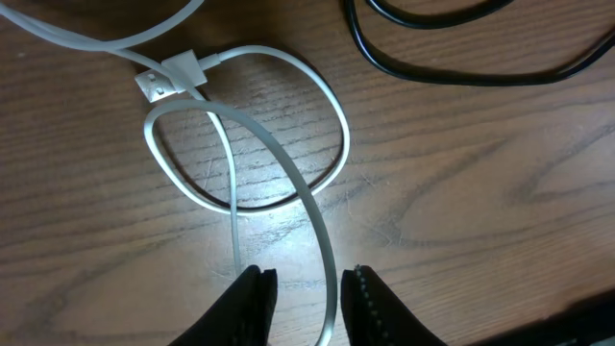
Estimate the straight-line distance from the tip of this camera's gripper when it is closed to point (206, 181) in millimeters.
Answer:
83

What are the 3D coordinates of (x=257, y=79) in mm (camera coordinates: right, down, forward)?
(-23, -42, 138)

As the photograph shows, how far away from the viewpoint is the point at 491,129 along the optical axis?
7.01 inches

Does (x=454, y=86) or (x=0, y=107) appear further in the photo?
(x=454, y=86)

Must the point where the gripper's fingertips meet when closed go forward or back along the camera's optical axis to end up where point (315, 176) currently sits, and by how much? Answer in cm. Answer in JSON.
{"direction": "forward", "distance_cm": 7.2}

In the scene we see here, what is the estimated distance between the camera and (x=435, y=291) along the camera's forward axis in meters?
0.233

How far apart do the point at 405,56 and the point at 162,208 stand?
14.0 centimetres

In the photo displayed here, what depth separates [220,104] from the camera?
139 mm

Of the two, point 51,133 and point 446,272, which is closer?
point 51,133

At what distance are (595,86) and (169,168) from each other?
0.785 feet

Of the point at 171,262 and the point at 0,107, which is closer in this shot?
the point at 0,107

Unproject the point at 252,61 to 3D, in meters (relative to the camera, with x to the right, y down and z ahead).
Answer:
(-0.025, -0.048, 0.135)

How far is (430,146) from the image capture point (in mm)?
174

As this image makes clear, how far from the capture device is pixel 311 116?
152mm

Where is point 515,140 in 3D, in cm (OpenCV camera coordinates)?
(12.3, -2.0, 18.5)

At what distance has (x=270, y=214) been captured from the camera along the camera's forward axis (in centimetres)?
17.1

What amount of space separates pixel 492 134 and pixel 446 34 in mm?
68

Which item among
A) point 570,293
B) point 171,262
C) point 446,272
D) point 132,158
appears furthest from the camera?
point 570,293

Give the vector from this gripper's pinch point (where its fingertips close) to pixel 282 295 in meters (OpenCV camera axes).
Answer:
(-0.016, 0.045, 0.106)

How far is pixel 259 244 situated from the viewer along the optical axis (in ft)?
0.588

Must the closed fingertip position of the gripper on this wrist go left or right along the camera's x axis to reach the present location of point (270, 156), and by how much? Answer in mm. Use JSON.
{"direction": "left", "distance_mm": 19}

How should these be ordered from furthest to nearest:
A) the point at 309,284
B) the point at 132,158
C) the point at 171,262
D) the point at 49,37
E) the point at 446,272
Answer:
the point at 446,272 → the point at 309,284 → the point at 171,262 → the point at 132,158 → the point at 49,37

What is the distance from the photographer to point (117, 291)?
173 millimetres

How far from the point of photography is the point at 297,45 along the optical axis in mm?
136

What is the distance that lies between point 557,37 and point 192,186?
0.665ft

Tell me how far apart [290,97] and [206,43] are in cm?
4.2

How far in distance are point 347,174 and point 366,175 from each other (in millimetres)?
11
